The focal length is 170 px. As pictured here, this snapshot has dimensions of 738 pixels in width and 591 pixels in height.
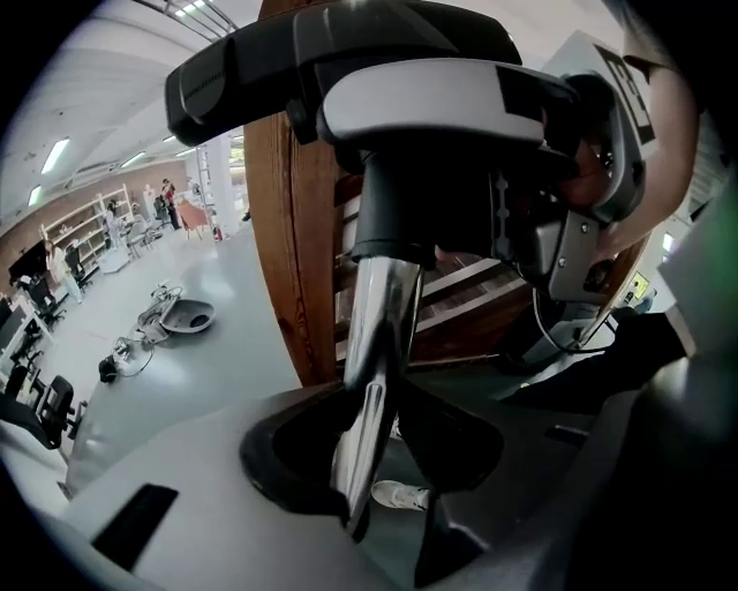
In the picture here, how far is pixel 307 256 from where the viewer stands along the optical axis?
1.106 feet

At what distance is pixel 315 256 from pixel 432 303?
0.380m

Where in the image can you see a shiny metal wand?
(375,348)

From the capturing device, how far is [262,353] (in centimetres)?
101.1

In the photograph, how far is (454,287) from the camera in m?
0.507

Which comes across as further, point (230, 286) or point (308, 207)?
point (230, 286)

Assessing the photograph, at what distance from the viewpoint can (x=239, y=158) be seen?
254.5 centimetres

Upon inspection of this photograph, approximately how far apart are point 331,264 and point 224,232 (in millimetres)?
3242

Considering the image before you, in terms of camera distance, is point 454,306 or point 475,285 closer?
point 475,285

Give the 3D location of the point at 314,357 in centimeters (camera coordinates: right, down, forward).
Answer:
(-18.8, 20.2, 56.8)

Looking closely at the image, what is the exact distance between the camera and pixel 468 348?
3.087ft

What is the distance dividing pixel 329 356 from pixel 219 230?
3.350 m

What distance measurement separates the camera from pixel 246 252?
2.130 metres

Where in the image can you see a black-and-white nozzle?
(415, 98)

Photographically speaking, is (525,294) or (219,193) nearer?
(525,294)

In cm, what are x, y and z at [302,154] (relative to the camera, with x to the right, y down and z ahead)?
(-10.5, -22.8, 21.9)

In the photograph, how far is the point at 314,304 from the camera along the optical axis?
416mm

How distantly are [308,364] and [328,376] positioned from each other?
0.126 metres

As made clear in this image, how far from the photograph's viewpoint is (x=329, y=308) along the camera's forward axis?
16.99 inches
